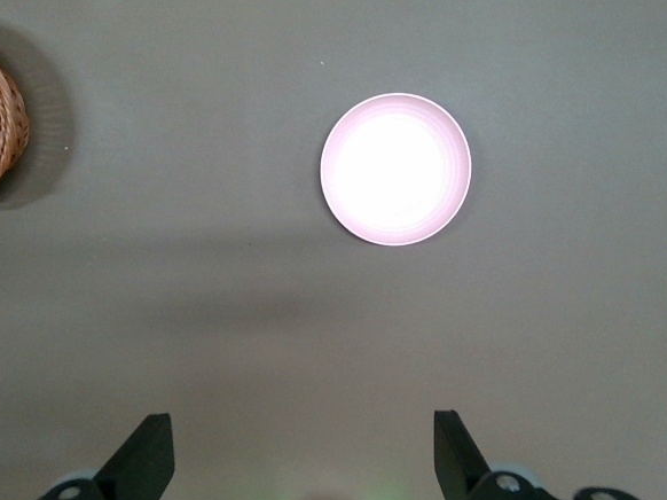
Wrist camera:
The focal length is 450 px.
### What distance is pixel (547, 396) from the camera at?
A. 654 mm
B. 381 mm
A. 654 mm

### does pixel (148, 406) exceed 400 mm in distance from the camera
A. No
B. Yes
B. Yes

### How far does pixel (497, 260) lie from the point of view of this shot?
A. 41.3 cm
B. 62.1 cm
B. 62.1 cm

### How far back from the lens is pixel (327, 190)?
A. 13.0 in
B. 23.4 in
B. 23.4 in

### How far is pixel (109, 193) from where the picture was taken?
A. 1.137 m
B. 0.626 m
B. 0.626 m

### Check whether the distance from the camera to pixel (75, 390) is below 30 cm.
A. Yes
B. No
B. No

